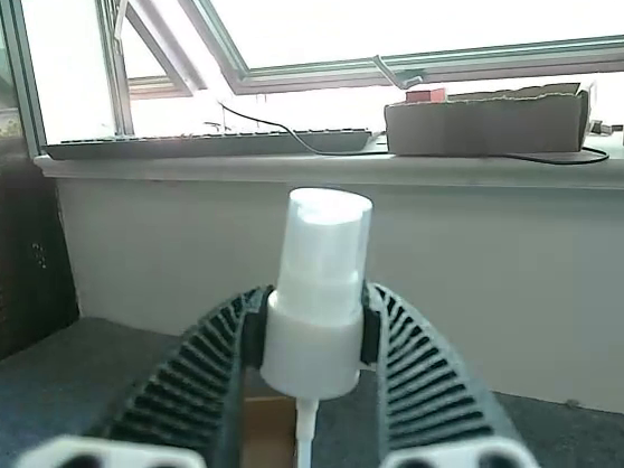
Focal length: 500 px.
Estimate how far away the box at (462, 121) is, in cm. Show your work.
Physical span ≈ 17.9 cm
Endpoints: (387, 125), (588, 116)
Apparent span = √((588 − 387)² + (125 − 116)²) = 201 px
Distance from the camera = focal length × physical span ÷ apparent span = 500 × 17.9 ÷ 201 = 44.5 cm
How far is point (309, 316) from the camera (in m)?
0.116
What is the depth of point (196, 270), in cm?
70.2
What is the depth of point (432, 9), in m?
1.109
